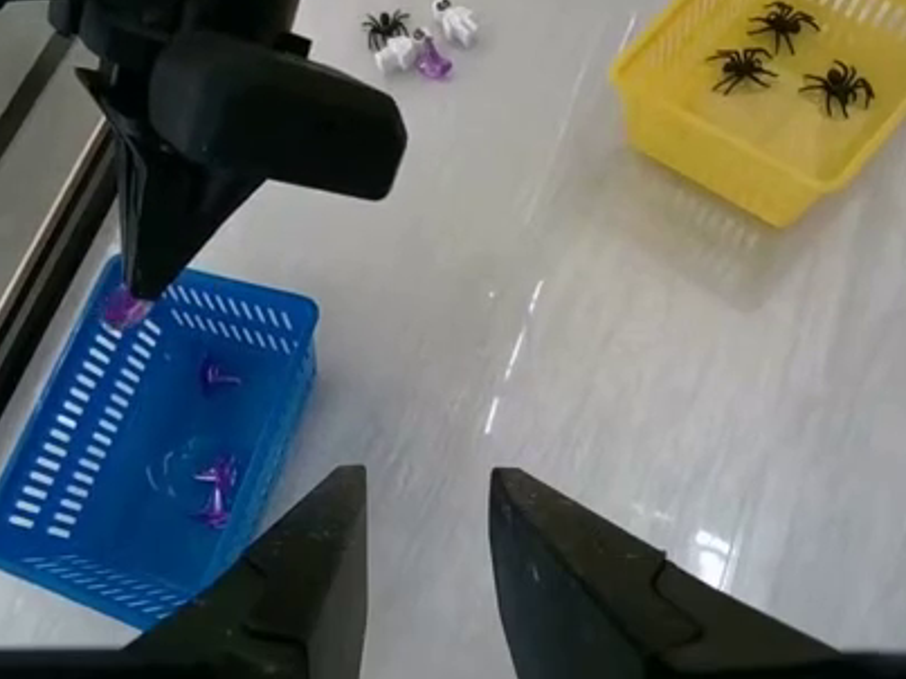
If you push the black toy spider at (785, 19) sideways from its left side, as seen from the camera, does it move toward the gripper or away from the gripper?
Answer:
away from the gripper
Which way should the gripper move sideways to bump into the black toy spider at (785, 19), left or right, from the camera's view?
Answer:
right
